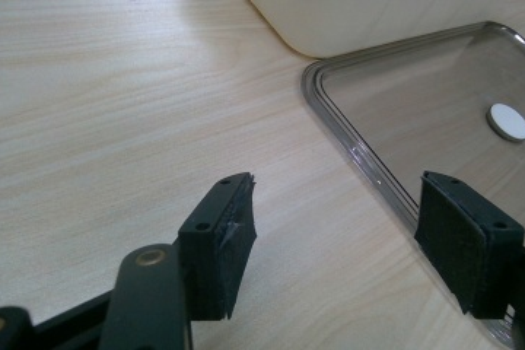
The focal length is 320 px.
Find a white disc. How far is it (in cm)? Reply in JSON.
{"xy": [506, 121], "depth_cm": 24.8}
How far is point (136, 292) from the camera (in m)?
0.058
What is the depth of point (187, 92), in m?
0.174
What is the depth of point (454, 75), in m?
0.272
